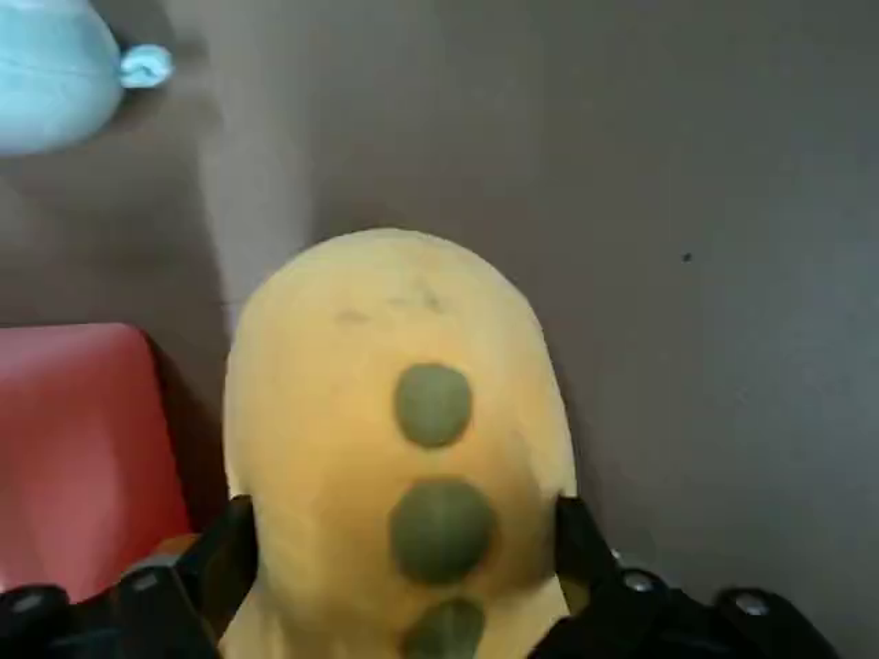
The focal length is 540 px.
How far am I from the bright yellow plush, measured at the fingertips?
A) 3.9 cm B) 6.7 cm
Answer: A
